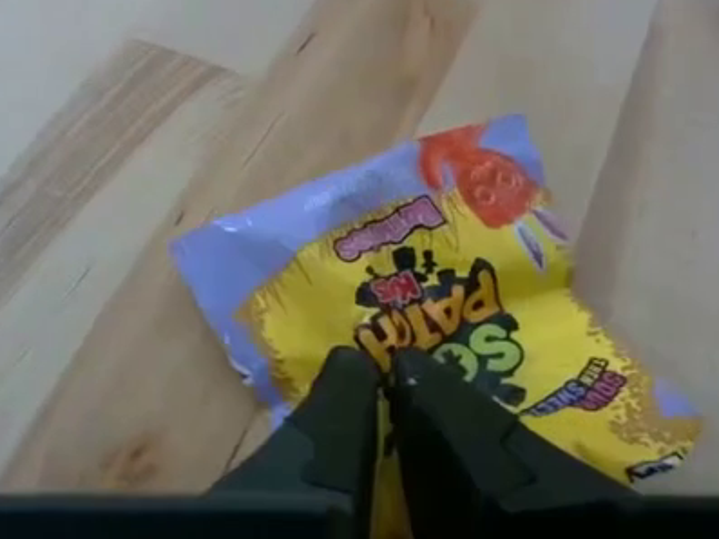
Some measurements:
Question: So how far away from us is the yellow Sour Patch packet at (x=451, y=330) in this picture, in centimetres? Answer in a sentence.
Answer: Looking through the camera, the yellow Sour Patch packet at (x=451, y=330) is about 11.3 cm away.

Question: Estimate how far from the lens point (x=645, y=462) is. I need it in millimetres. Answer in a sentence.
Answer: Seen from the camera, point (x=645, y=462) lies at a depth of 102 mm.

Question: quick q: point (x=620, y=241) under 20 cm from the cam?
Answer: yes

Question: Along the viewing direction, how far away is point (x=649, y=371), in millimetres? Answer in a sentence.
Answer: The distance between the lens and point (x=649, y=371) is 117 mm.

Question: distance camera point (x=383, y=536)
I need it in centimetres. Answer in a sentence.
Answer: The estimated depth of point (x=383, y=536) from the camera is 9.9 cm.

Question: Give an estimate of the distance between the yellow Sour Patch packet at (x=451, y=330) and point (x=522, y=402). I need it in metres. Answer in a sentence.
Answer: Point (x=522, y=402) lies at a distance from the yellow Sour Patch packet at (x=451, y=330) of about 0.018 m.

